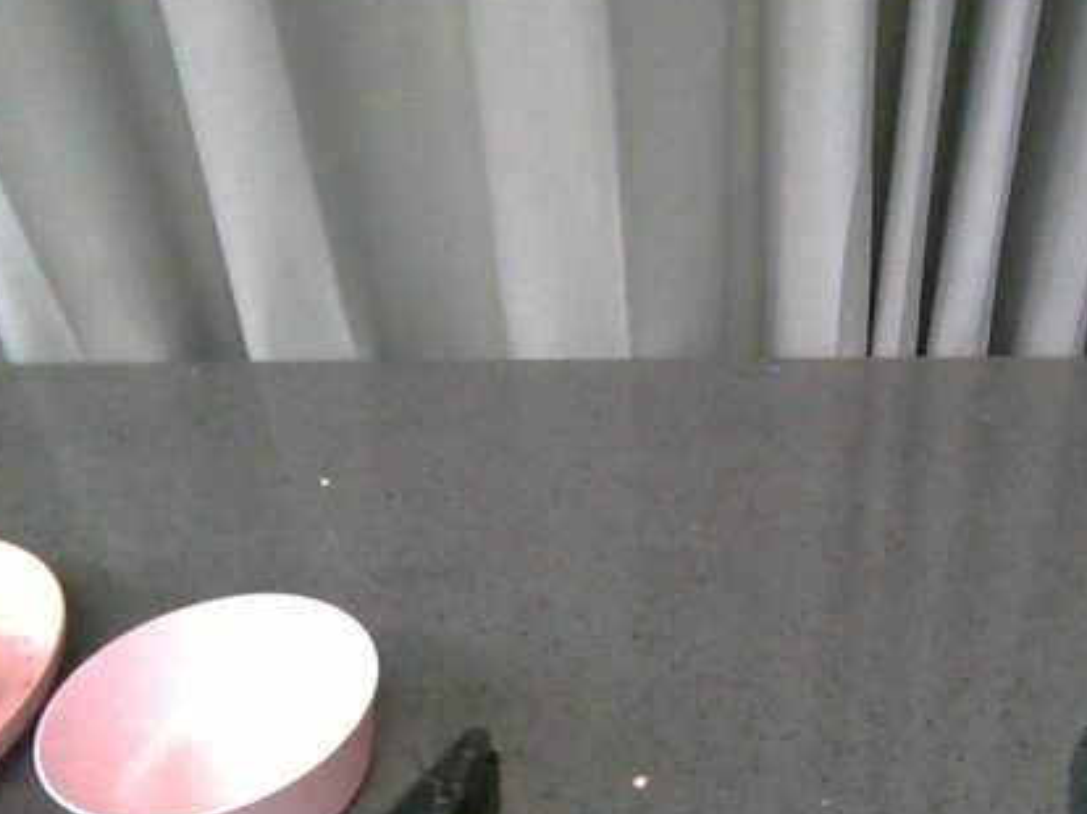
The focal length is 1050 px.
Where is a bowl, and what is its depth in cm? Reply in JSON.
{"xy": [206, 731], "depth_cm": 42.5}
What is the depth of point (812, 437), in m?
0.652
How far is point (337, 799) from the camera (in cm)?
38.2
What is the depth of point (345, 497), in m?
0.589
